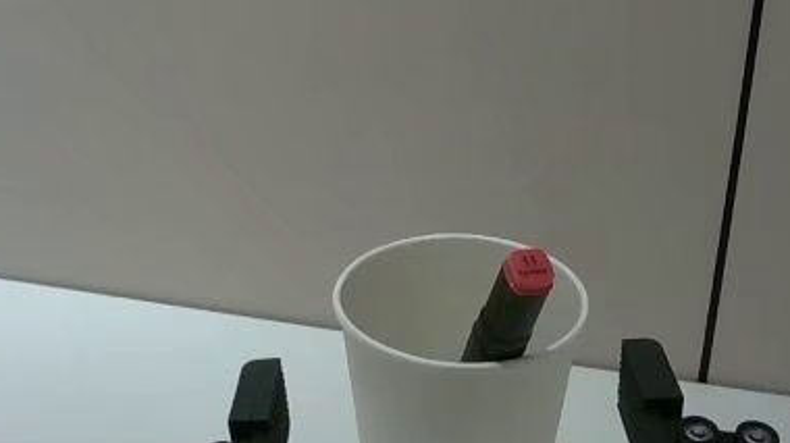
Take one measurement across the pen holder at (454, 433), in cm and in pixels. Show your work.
Physical size ≈ 7.0 cm
Edge pixels: (355, 398), (566, 377)
Apparent size = √((566 − 355)² + (398 − 377)²) = 212 px
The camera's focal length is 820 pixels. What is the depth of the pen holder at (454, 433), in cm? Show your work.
Distance from the camera = focal length × physical size ÷ apparent size = 820 × 7.0 ÷ 212 = 27.1 cm
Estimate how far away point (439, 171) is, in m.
0.418
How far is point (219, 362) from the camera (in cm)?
44.1
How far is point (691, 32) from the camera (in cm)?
36.2
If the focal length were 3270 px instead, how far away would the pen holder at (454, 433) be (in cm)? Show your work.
Distance from the camera = focal length × physical size ÷ apparent size = 3270 × 7.0 ÷ 212 = 108.0 cm
